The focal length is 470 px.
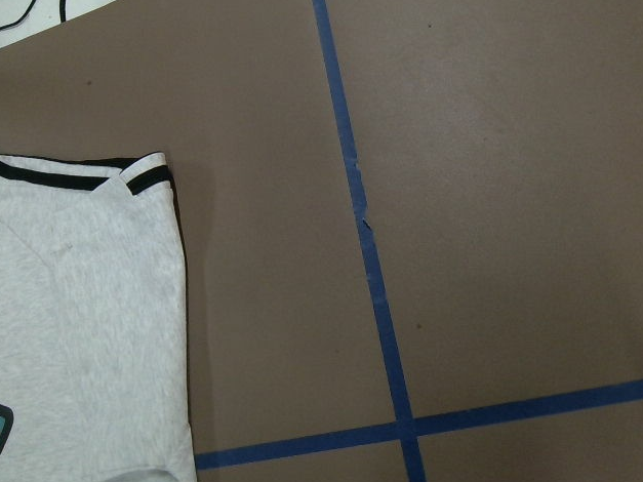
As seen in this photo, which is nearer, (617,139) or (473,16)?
(617,139)

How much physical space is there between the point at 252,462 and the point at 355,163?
210 mm

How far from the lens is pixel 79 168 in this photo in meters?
0.395

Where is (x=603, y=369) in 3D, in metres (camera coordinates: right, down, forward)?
(0.158, 0.072, 0.264)

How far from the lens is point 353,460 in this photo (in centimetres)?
28.7

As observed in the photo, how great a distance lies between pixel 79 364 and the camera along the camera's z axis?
1.152ft

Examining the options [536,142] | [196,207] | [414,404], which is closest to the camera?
[414,404]

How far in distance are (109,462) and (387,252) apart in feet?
0.766

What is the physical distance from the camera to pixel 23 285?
1.254 ft

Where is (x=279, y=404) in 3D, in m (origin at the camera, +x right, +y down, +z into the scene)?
(-0.027, 0.106, 0.307)

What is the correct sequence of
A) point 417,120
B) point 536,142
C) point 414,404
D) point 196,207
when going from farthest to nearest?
point 196,207 → point 417,120 → point 536,142 → point 414,404

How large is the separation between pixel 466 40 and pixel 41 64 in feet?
1.255

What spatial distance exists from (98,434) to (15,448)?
0.247 feet

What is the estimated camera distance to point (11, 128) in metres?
0.434

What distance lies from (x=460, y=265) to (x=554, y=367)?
0.078 metres

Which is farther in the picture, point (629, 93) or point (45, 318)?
point (45, 318)

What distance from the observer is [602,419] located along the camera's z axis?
0.849 ft

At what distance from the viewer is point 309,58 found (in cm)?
36.8

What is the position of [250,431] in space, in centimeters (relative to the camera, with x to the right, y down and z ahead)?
(-4.6, 12.3, 30.8)

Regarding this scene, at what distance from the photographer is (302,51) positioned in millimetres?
371

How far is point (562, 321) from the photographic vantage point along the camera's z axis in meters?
0.276

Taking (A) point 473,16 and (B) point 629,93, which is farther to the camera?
(A) point 473,16

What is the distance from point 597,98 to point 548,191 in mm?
70
